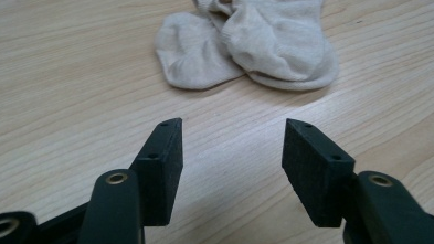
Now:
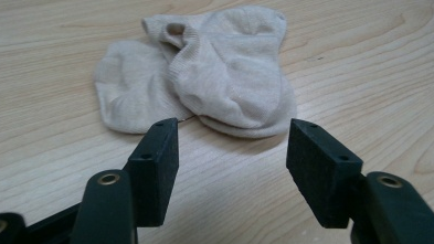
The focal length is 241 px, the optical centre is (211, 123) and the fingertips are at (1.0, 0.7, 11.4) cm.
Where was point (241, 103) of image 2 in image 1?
[288, 59]
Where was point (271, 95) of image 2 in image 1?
[315, 51]
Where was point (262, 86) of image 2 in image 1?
[306, 44]
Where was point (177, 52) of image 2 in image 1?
[227, 18]
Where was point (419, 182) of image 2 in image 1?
out of view
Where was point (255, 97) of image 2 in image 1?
[301, 53]
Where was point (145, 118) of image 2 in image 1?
[202, 76]
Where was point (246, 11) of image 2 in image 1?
out of view
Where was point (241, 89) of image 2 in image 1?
[287, 47]
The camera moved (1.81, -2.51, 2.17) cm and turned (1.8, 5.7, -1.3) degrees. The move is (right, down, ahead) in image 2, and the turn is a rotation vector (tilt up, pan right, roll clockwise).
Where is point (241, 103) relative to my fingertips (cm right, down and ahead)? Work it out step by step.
In image 1: (288, 59)
Lens distortion: small
Corrected for the turn = (288, 59) rotated by (-1.8, -5.7, 1.3) degrees = (263, 70)
Shift in y = 70 - 103 = -33 px
Pixels from centre = 70 - 123 = -53 px
Depth = (focal length · move down - pixels from centre · move ahead) / shift = (241 · (-2.51) - (-53) · 2.17) / (-33) = (-604.91 - (-115.01)) / (-33) = -489.9 / (-33) = 14.8 cm
Right of the camera = (x - centre x) · depth / focal length = (241 - 211) · 14.8 / 241 = 1.8 cm
Down from the camera = (y - centre y) · depth / focal length = (103 - 123) · 14.8 / 241 = -1.2 cm
From the fingertips = (right, down, depth) - fingertips = (1.8, -1.2, 14.8) - (1.0, 0.7, 11.4) = (0.8, -1.9, 3.4) cm
Would the fingertips close on that exact spot? no
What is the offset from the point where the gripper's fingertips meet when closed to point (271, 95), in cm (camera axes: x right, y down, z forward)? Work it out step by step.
In image 1: (315, 51)
Lens distortion: small
Corrected for the turn = (315, 51) rotated by (-1.8, -5.7, 1.3) degrees = (288, 64)
Shift in y = 64 - 95 = -31 px
Pixels from centre = 64 - 123 = -59 px
Depth = (focal length · move down - pixels from centre · move ahead) / shift = (241 · (-2.51) - (-59) · 2.17) / (-31) = (-604.91 - (-128.03)) / (-31) = -476.88 / (-31) = 15.4 cm
Right of the camera = (x - centre x) · depth / focal length = (271 - 211) · 15.4 / 241 = 3.8 cm
Down from the camera = (y - centre y) · depth / focal length = (95 - 123) · 15.4 / 241 = -1.8 cm
From the fingertips = (right, down, depth) - fingertips = (3.8, -1.8, 15.4) - (1.0, 0.7, 11.4) = (2.8, -2.5, 4.0) cm
Would the fingertips close on that exact spot? no
